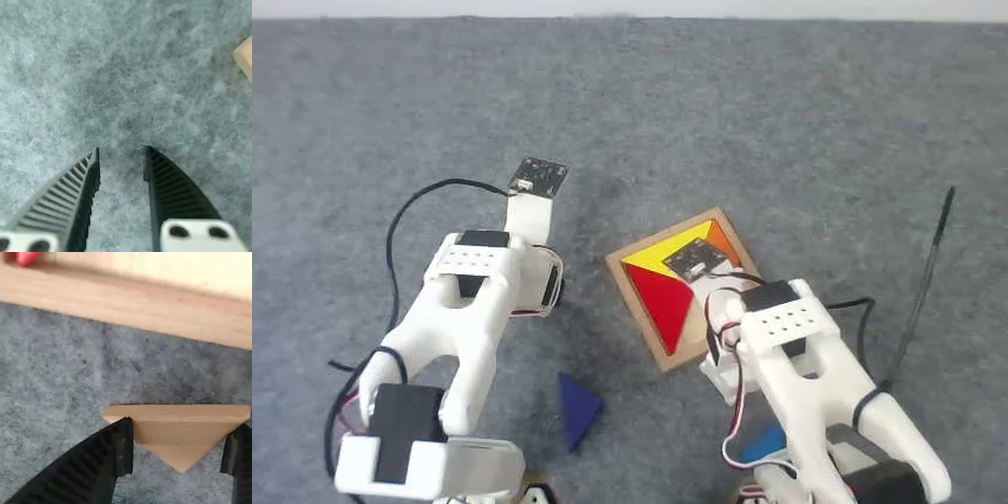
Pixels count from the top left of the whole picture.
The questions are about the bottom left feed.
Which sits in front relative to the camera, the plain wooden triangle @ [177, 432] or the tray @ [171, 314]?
The tray
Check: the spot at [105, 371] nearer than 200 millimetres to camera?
Yep
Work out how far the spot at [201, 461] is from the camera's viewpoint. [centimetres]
13.0 centimetres
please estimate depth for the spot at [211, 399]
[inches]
4.6 inches
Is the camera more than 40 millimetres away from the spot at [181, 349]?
Yep
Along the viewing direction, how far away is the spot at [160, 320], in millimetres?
94 millimetres
